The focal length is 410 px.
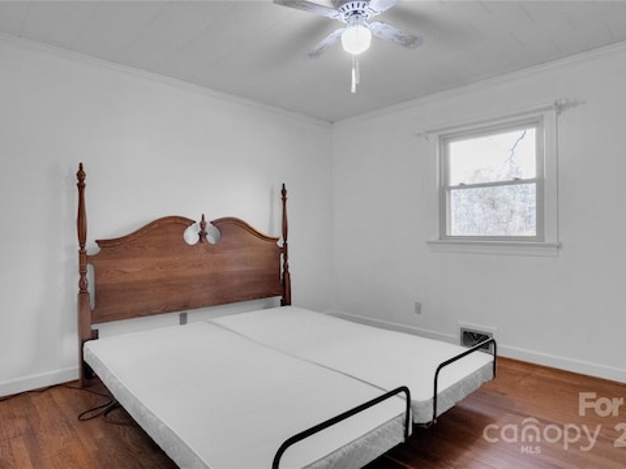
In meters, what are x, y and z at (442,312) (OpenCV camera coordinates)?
(1.20, 0.72, 3.84)

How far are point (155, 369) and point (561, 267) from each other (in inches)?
117

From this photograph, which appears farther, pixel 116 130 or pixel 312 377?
pixel 116 130

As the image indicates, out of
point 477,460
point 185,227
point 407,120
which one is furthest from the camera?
point 407,120

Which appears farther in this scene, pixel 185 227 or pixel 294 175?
pixel 294 175

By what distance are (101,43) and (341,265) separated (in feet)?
10.3

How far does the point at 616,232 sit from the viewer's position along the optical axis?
9.67ft

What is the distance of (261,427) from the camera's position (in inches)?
63.3

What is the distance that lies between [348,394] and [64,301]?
215 cm

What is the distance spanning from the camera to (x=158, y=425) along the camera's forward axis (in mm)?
1672

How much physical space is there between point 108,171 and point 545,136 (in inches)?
132

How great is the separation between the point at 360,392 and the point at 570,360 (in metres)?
2.10

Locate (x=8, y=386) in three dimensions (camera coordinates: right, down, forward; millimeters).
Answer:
(-1983, 988, 2566)

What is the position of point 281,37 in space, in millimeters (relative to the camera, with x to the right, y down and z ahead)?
(-210, -1279, 2628)

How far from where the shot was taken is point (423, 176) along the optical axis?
3.96 m

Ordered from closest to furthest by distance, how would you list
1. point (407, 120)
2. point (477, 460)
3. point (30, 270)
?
point (477, 460) < point (30, 270) < point (407, 120)

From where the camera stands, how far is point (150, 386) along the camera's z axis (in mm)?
2002

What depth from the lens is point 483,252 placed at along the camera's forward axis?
357 cm

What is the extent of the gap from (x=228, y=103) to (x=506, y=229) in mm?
2705

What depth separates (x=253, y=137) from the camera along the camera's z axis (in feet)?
13.1

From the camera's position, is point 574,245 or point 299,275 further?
point 299,275

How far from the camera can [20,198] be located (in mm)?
2630

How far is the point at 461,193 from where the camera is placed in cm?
380
